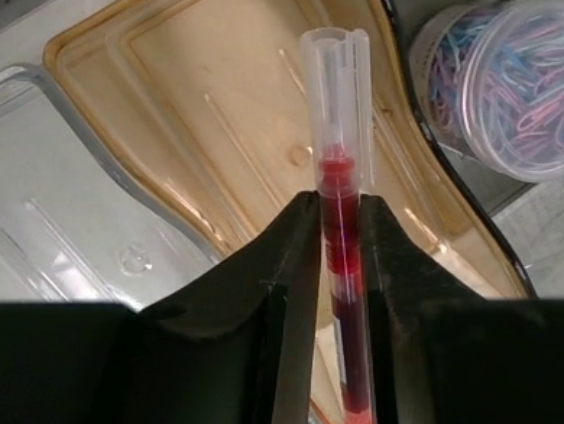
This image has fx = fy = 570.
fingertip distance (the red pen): 40 mm
